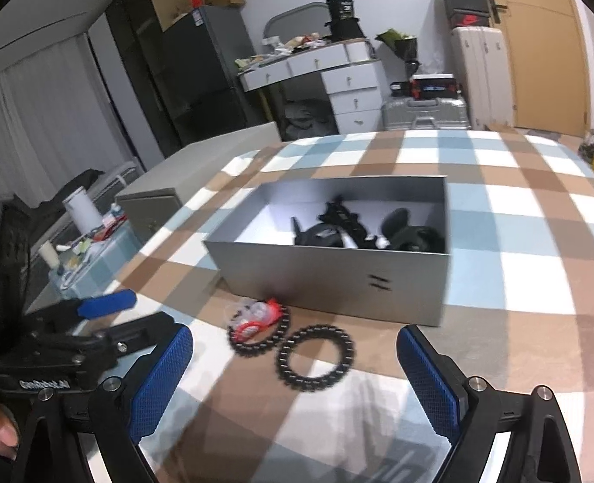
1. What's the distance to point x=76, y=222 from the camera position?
About 940 mm.
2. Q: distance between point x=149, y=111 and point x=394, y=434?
Roughly 3052 mm in a straight line.
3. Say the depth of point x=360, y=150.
Point x=360, y=150 sits about 449 mm away.
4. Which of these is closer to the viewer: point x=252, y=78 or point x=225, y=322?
Pretty sure it's point x=225, y=322.
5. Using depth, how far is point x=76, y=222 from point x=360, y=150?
Just about 1236 mm.
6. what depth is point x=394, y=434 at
I'd say 112 mm.
